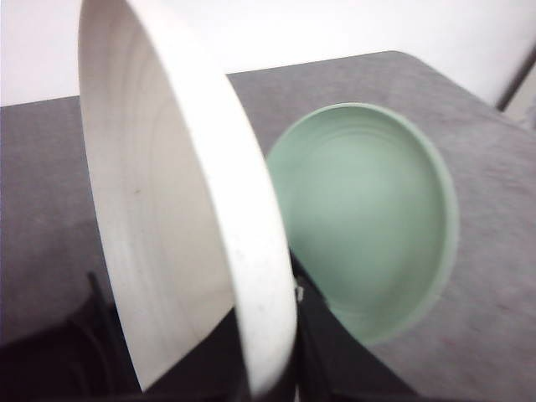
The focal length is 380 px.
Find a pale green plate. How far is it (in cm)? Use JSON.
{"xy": [363, 184], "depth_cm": 32.9}
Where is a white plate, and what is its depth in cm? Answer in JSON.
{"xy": [190, 226], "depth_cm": 18.0}
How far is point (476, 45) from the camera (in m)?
0.960
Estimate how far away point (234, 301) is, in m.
0.072
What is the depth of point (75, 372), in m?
0.292
